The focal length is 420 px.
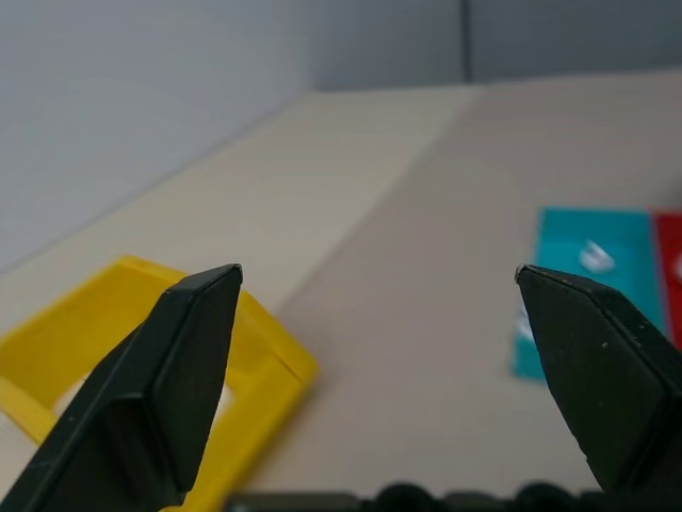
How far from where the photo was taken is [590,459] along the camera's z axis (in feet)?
0.25

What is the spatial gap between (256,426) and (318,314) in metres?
0.12

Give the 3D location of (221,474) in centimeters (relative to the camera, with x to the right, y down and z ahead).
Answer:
(-5.6, 10.2, 19.5)

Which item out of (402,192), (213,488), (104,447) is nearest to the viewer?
(104,447)

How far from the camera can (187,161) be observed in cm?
67.8

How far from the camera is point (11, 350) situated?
25.2cm

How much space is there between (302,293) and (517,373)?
17.3 centimetres

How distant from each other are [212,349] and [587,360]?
0.07m

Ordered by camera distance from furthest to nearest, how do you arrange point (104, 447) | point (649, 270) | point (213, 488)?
point (649, 270) → point (213, 488) → point (104, 447)

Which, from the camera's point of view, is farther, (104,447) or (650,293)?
(650,293)

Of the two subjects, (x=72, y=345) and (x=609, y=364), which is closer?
(x=609, y=364)

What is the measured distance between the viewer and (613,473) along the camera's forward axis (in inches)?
2.72

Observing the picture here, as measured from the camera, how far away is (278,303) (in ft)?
1.11

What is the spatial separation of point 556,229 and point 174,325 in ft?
1.07

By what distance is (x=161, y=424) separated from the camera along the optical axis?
0.06 m

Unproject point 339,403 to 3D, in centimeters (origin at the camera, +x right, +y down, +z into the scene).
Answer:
(0.0, 8.6, 24.6)

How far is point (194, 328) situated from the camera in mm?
72

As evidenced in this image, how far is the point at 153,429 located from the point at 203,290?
2.6 centimetres

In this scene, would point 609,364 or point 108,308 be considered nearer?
point 609,364

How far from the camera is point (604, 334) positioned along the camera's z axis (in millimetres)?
72

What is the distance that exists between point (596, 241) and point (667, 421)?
0.30 metres

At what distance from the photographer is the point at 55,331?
0.27 metres

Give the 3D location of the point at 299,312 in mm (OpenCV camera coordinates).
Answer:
(-31, 42, 326)
